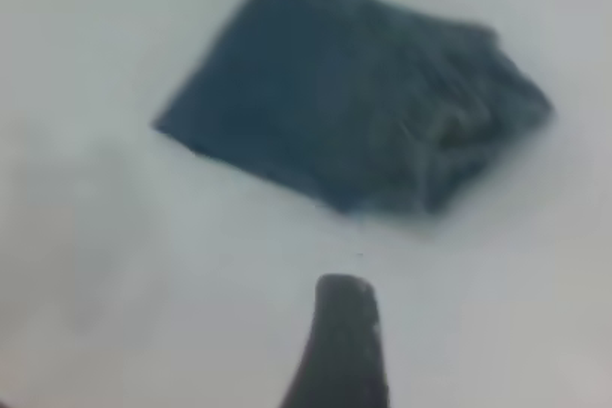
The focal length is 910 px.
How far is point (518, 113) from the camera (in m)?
0.736
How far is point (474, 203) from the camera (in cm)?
71.6
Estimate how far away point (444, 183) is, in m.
0.710
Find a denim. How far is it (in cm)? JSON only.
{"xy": [351, 99], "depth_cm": 77.2}
